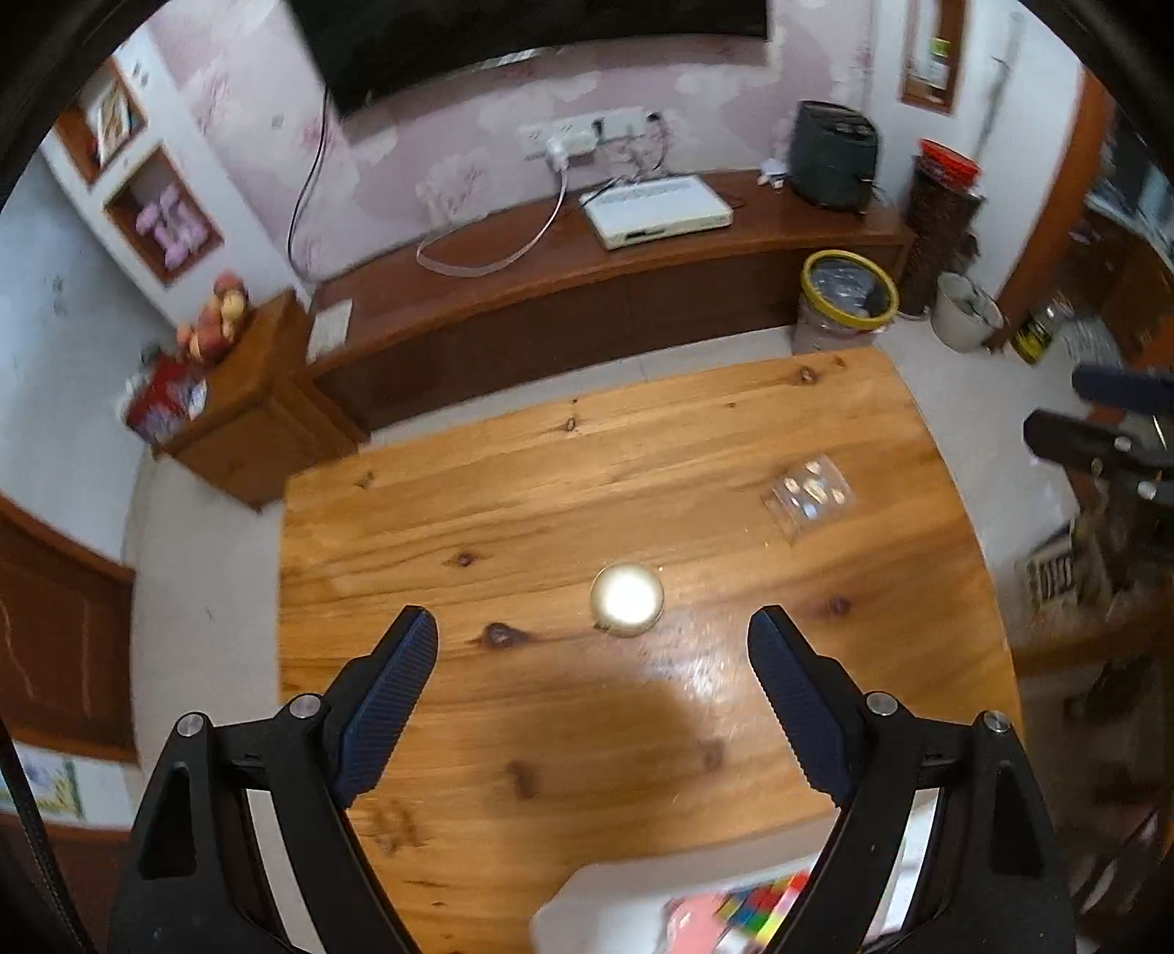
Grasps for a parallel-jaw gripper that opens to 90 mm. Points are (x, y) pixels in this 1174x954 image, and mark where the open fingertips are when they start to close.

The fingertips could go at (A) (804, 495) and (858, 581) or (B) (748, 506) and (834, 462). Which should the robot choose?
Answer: B

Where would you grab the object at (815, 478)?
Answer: [[784, 469], [830, 536]]

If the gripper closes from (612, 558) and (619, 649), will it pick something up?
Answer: Yes

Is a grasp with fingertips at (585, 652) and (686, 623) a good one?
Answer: No

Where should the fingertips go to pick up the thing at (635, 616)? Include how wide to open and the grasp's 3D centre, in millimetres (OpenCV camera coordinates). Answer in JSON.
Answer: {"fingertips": [[576, 614], [677, 589]], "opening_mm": 73, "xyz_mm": [26, 78, 311]}

